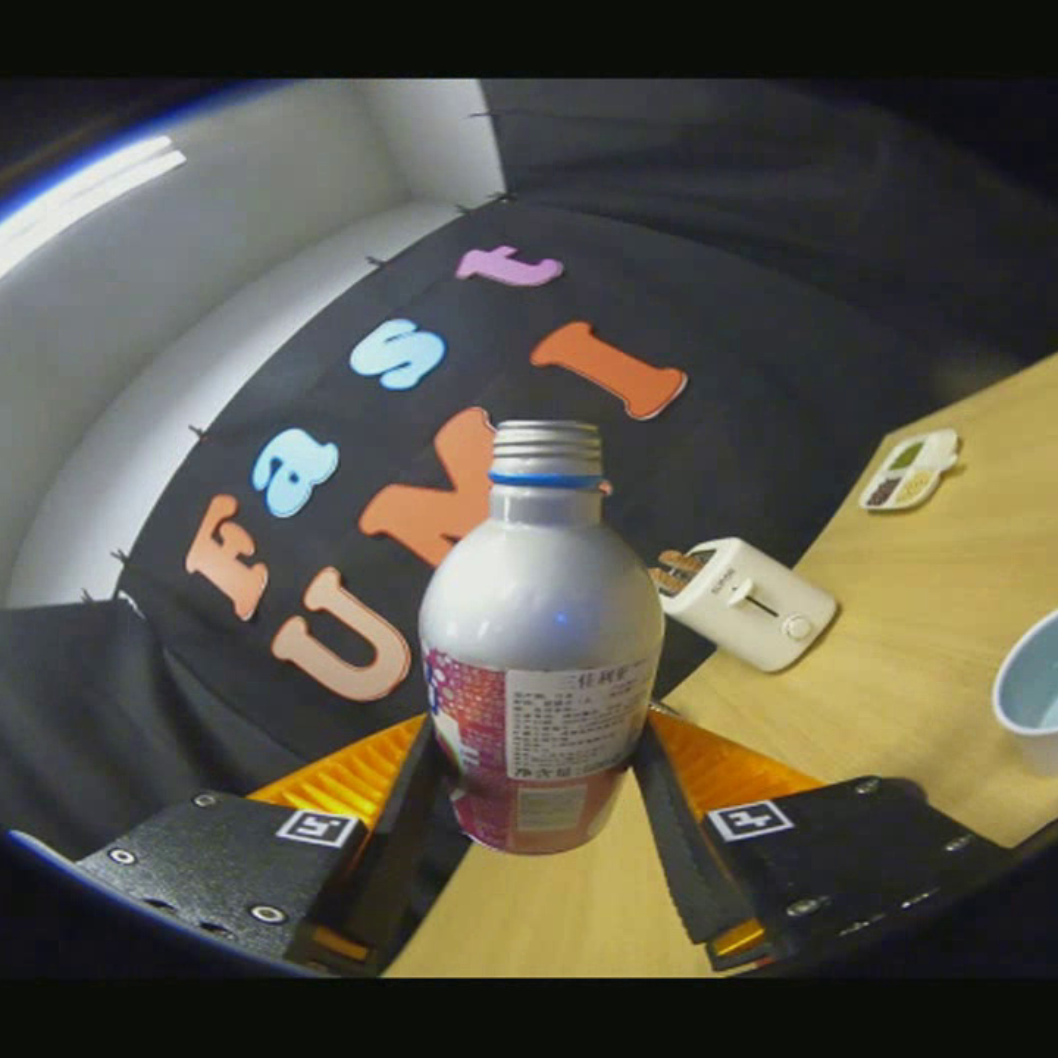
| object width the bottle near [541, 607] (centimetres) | 5.6 |
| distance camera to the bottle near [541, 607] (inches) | 3.9 |
